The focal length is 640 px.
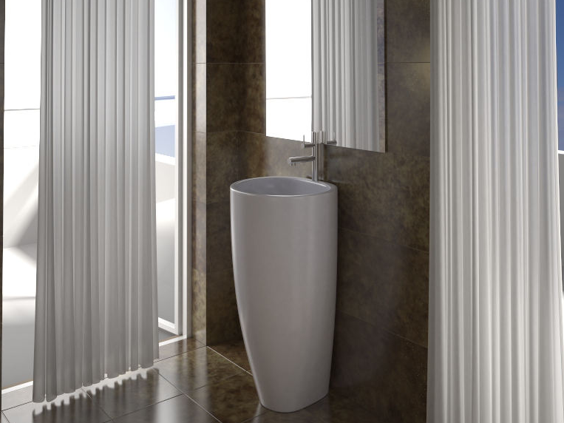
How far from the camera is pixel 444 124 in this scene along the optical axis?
237cm

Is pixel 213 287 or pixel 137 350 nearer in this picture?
pixel 137 350

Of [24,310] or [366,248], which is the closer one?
[366,248]

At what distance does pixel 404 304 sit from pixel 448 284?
276 millimetres

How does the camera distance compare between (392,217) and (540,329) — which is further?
(392,217)

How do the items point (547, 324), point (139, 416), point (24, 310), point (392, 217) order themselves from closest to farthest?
point (547, 324) < point (392, 217) < point (139, 416) < point (24, 310)

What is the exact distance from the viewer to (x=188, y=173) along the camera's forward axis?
3.40 metres

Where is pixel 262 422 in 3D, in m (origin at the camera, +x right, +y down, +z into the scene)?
(-0.08, 0.81, 2.83)

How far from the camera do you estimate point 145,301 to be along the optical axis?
314 centimetres

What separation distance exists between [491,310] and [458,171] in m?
0.47

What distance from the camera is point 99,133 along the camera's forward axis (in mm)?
2862

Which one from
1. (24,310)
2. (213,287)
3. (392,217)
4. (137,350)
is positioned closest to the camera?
(392,217)

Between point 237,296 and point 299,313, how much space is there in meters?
0.28

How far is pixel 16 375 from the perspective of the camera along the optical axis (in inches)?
127

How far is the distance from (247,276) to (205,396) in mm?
621

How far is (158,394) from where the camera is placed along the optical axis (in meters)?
3.02

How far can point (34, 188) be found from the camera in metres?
5.22

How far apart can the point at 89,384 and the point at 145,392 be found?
25 centimetres

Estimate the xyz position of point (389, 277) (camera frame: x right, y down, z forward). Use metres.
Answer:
(0.42, 0.25, 2.72)

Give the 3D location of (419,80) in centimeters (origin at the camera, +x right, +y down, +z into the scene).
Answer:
(53, -49, 243)

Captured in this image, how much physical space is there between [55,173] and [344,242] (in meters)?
1.28

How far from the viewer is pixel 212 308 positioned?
3.48 m

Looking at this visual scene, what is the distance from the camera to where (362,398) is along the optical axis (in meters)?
2.95
